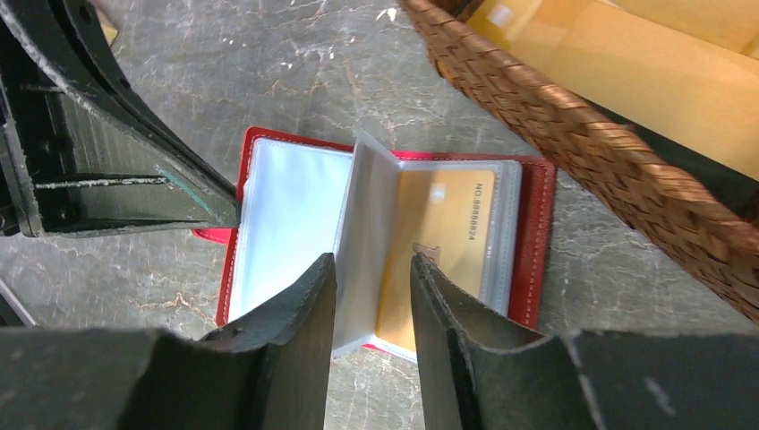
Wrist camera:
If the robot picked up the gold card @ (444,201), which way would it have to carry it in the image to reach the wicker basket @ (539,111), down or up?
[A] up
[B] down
[A] up
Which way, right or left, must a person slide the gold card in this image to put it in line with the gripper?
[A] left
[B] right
[A] left
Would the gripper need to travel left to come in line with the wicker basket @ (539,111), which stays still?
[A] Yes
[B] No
[B] No
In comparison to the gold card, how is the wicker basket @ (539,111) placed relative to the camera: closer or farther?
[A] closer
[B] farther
[A] closer
